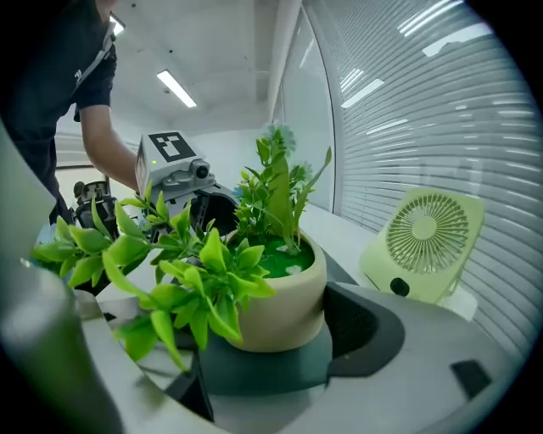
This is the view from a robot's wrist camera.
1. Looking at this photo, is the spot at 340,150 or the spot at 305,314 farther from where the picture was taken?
The spot at 340,150
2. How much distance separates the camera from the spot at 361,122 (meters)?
About 0.292m
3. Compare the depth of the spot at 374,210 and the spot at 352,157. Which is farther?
The spot at 352,157
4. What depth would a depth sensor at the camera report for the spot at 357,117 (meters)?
About 0.297m
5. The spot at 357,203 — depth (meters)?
About 0.408m
